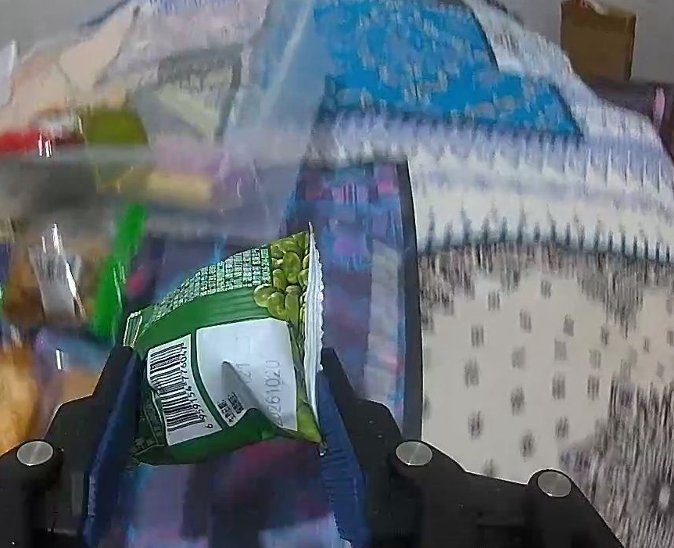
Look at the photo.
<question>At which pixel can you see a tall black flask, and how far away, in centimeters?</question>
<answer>not in this picture</answer>
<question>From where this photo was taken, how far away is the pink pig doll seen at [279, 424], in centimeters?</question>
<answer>not in the image</answer>
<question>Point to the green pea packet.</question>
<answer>[234, 353]</answer>
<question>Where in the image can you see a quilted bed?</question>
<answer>[586, 291]</answer>
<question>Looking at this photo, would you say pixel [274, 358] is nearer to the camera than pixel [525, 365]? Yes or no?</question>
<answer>yes</answer>
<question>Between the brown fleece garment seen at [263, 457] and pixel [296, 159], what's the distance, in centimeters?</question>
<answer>no brown fleece garment in this image</answer>
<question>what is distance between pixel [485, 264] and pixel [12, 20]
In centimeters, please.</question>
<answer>173.0 cm</answer>
